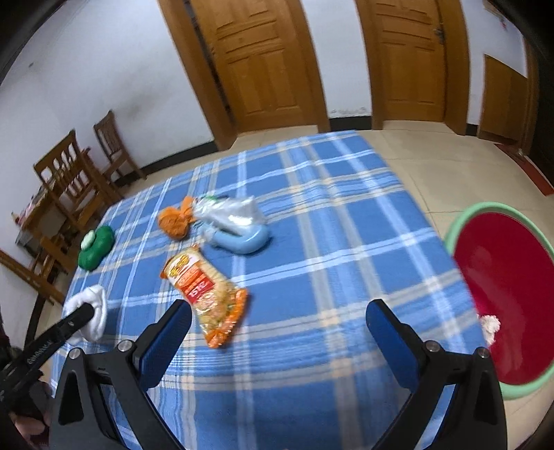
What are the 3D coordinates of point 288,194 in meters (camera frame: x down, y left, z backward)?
(-0.052, -0.012, -0.236)

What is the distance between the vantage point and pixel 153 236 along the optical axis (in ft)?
0.847

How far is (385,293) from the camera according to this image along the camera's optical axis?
5.45 inches

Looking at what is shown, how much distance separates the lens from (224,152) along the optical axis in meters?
1.733

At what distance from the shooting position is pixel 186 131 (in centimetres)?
161.6

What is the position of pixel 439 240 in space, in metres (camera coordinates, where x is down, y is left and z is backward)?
(0.000, -0.144, -0.149)

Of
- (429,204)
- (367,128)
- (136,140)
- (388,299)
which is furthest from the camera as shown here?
(136,140)

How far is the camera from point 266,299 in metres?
0.162

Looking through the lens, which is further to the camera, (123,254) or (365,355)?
(123,254)

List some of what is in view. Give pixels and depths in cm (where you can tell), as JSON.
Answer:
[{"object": "tablecloth", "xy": [329, 242], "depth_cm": 18.0}, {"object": "white wad", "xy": [489, 324]}, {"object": "orange snack packet", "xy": [208, 298], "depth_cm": 15.3}]

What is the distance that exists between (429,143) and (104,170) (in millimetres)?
2898

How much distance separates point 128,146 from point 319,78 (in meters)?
1.977

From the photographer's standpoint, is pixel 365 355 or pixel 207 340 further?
pixel 207 340

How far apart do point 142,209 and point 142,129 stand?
193.8 centimetres

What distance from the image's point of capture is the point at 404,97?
1.305 meters

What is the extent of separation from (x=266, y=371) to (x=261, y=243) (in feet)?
0.355

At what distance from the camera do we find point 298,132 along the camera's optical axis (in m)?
1.639

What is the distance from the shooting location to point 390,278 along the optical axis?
0.144 metres
